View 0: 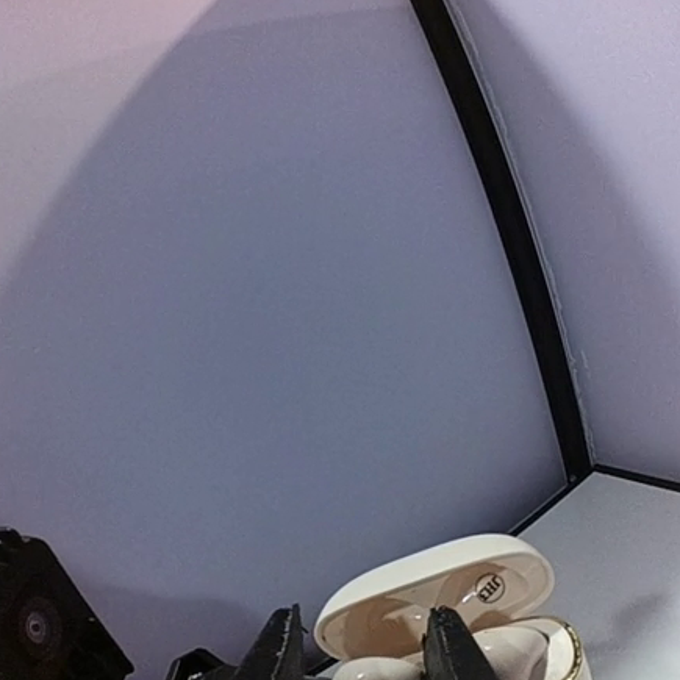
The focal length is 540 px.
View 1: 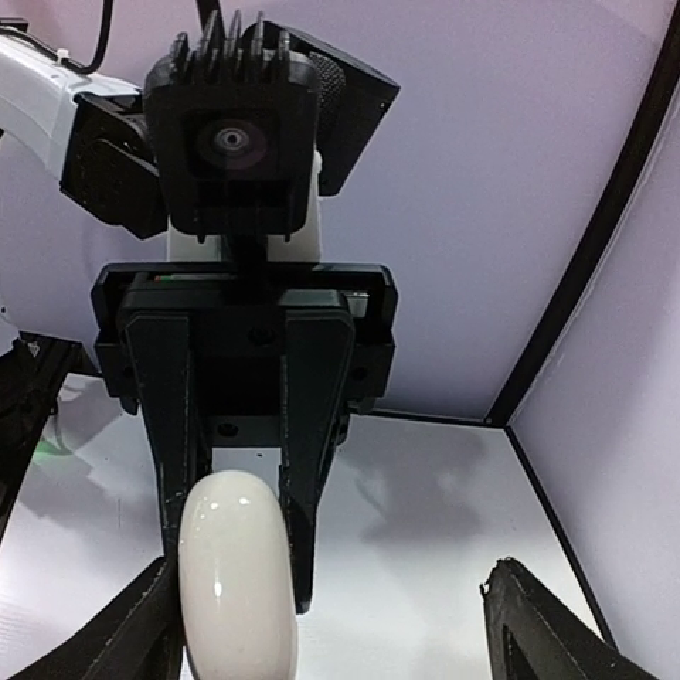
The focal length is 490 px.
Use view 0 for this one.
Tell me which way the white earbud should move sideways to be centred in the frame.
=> Left
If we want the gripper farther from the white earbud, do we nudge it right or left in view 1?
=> Right
